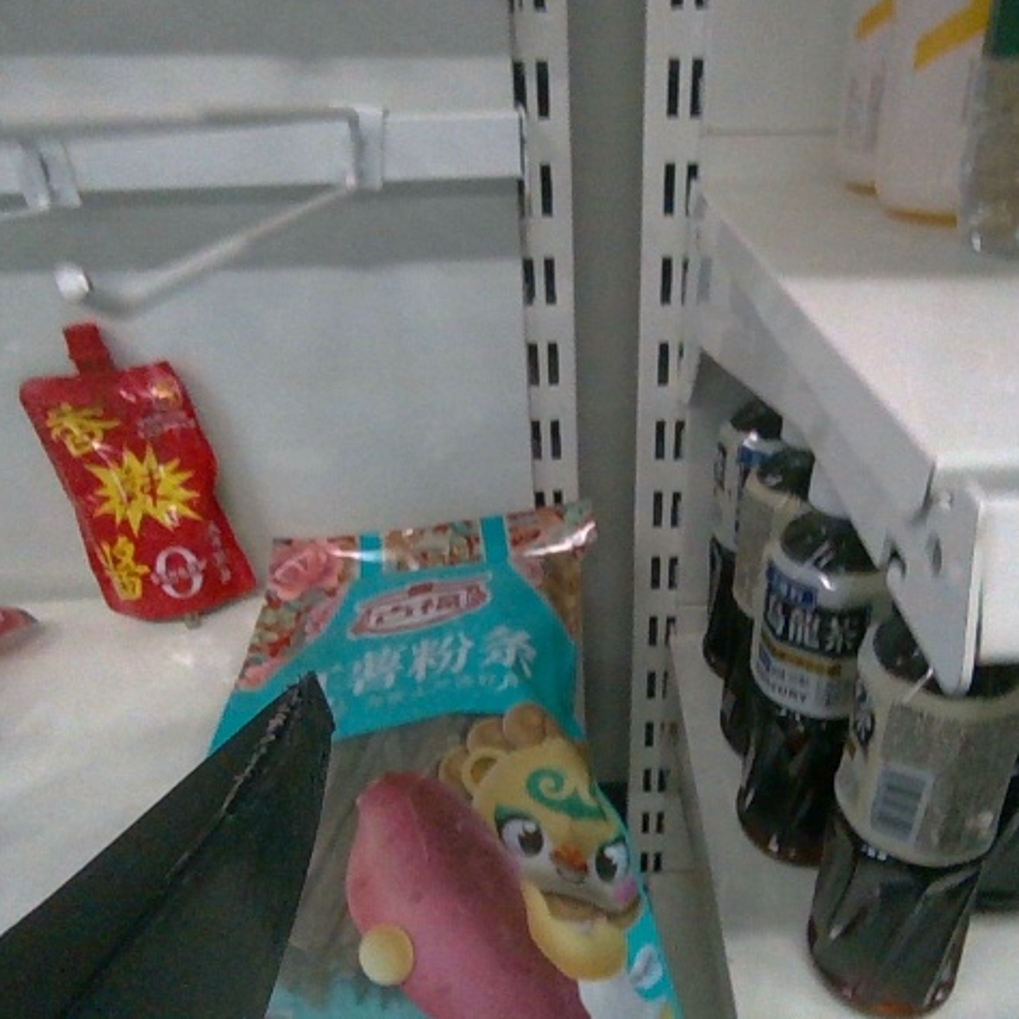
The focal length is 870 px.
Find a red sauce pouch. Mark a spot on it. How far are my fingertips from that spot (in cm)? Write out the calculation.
Where the fingertips would meet: at (681, 717), depth ≈ 10.0 cm
Red sauce pouch: at (125, 443), depth ≈ 49.4 cm
Forward = object depth − fingertip depth = 49.4 − 10.0 = 39.4 cm
Right of the fingertips ≈ -28.2 cm
Down from the fingertips ≈ -6.6 cm
Straight-line distance = √(forward² + right² + down²) = √(39.4² + (-28.2)² + (-6.6)²) = 48.9 cm
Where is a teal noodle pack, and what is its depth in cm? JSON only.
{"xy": [476, 888], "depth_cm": 31.3}
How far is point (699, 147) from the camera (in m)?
0.457
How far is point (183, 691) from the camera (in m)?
0.477
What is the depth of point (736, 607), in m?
0.488
